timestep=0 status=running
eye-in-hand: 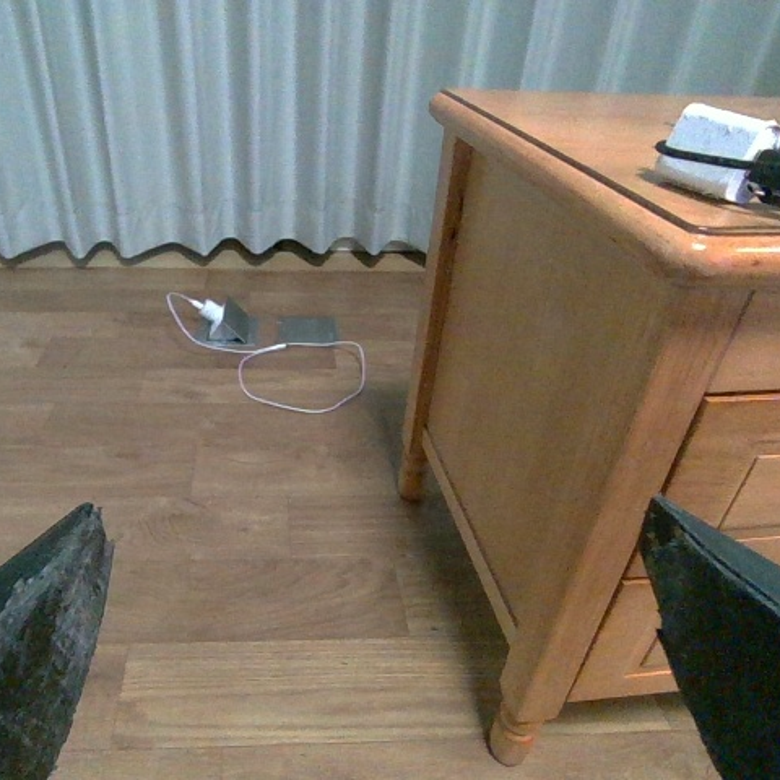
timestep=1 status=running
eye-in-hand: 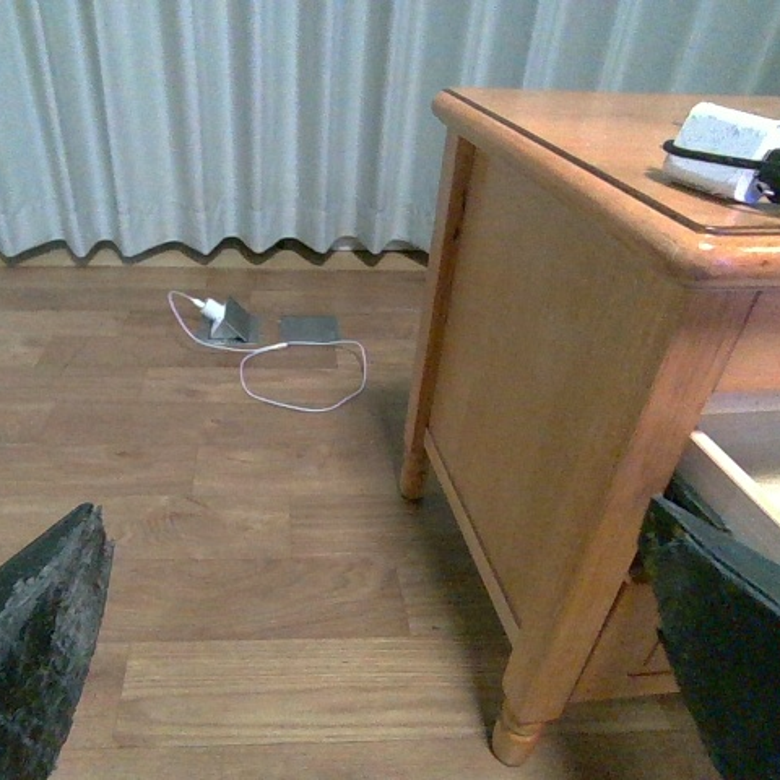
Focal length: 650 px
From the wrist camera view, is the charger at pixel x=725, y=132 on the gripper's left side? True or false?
False.
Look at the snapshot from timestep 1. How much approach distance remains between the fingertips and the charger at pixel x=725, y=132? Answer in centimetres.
26.8 centimeters.
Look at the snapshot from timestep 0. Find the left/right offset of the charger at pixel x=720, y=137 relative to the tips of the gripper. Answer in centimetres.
Right: 20.0 centimeters.
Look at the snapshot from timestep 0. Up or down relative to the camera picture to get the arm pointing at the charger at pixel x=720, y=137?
Up.
